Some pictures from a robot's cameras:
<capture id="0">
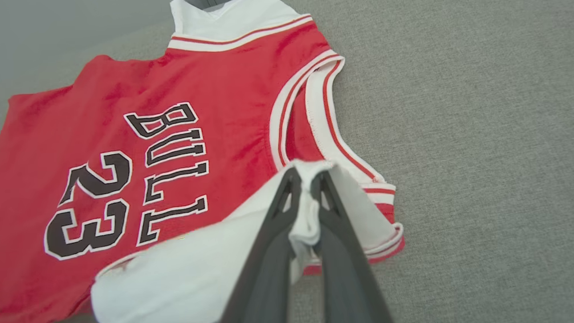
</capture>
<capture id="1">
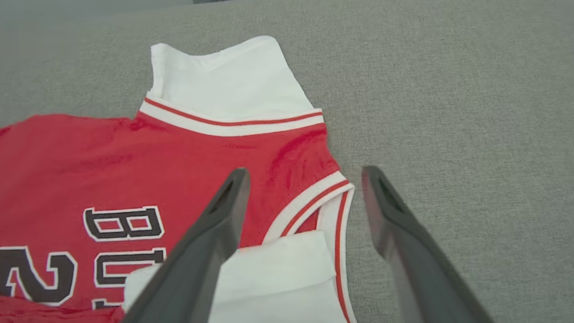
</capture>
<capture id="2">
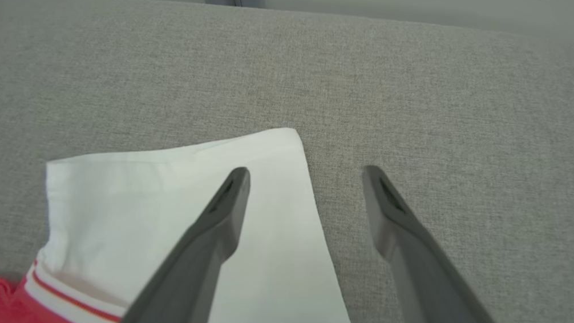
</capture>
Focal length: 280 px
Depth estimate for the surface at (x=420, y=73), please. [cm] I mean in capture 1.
26.5
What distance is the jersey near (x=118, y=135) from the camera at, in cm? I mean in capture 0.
27.1
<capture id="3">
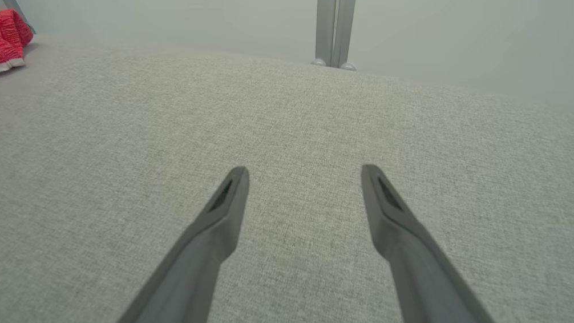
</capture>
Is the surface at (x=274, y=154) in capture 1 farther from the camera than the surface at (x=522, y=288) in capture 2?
Yes.
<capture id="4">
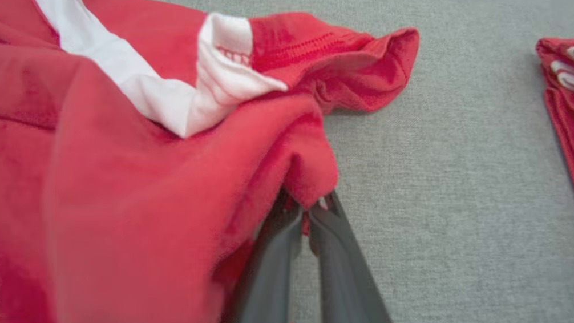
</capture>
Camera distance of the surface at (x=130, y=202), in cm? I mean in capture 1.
23.2
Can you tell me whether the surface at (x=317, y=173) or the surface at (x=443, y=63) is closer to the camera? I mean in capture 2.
surface at (x=317, y=173)
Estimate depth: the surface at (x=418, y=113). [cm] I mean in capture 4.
16.7
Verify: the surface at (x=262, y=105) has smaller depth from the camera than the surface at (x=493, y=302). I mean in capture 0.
No.
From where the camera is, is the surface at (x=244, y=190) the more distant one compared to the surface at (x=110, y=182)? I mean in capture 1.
No.
